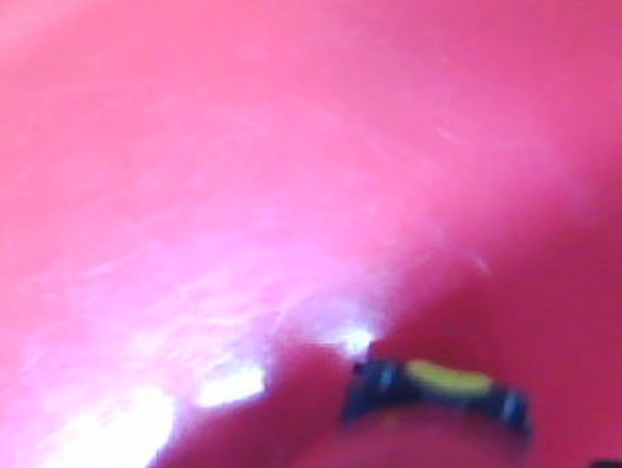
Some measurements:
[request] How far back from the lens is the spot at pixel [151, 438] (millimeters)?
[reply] about 184 millimeters
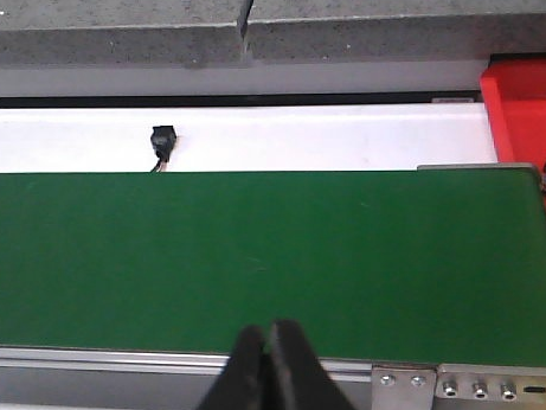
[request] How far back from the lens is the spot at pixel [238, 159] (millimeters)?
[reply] about 535 millimeters
